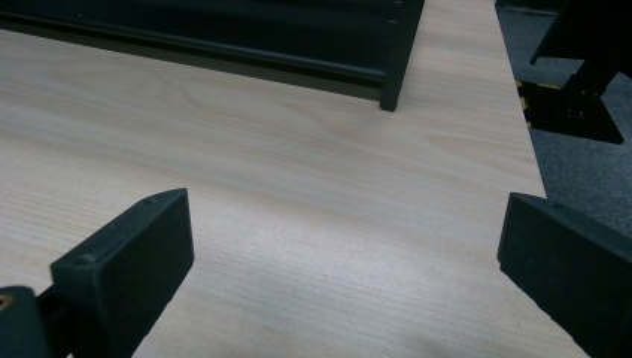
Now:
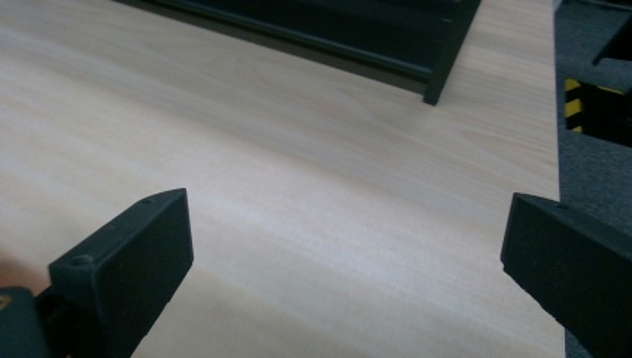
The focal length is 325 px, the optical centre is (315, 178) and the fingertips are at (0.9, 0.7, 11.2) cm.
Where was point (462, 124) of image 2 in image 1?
[429, 126]
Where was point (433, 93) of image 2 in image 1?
[389, 98]
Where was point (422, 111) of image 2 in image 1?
[381, 119]
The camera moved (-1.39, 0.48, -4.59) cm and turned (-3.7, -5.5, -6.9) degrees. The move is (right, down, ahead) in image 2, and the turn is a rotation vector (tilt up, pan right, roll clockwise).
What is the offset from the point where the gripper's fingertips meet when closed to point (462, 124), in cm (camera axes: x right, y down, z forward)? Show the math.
In image 1: (429, 126)
Lens distortion: small, but the parallax is too slight for a reliable depth
Depth: about 31.7 cm
Right of the camera = (x - centre x) * depth / focal length = (462 - 315) * 31.7 / 325 = 14.3 cm
Down from the camera = (y - centre y) * depth / focal length = (124 - 178) * 31.7 / 325 = -5.3 cm
From the fingertips = (right, down, depth) - fingertips = (14.3, -5.3, 31.7) - (0.9, 0.7, 11.2) = (13.4, -6.0, 20.5) cm
Would closing now pinch that exact spot? no
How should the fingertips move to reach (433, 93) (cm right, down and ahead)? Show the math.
In image 1: (389, 98)
Lens distortion: small
Without the rotation = (389, 98) rotated by (3.7, 5.5, 6.9) degrees = (435, 85)
Shift in y = 85 - 93 = -8 px, too small to triangulate
Depth: about 32.7 cm
Right of the camera = (x - centre x) * depth / focal length = (433 - 315) * 32.7 / 325 = 11.9 cm
Down from the camera = (y - centre y) * depth / focal length = (93 - 178) * 32.7 / 325 = -8.6 cm
From the fingertips = (right, down, depth) - fingertips = (11.9, -8.6, 32.7) - (0.9, 0.7, 11.2) = (11.0, -9.3, 21.5) cm
Would closing now pinch that exact spot? no
